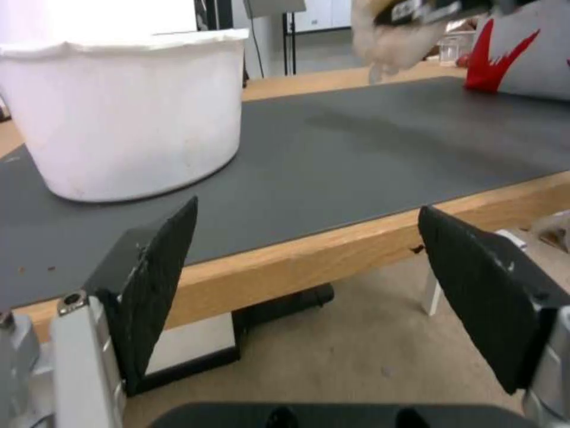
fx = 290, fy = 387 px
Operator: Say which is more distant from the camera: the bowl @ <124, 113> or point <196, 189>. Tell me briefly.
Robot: The farther one is point <196, 189>.
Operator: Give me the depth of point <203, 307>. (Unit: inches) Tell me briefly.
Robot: About 7.7 inches.
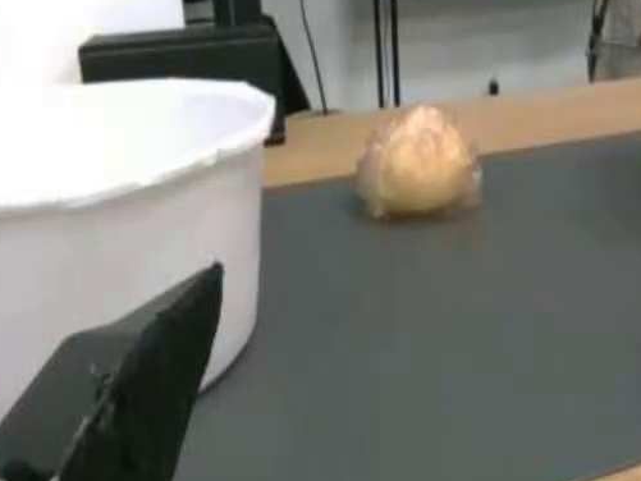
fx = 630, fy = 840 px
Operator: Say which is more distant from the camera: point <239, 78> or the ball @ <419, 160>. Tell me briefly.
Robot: The farther one is point <239, 78>.
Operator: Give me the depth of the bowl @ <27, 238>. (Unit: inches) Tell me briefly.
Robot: About 9.8 inches.
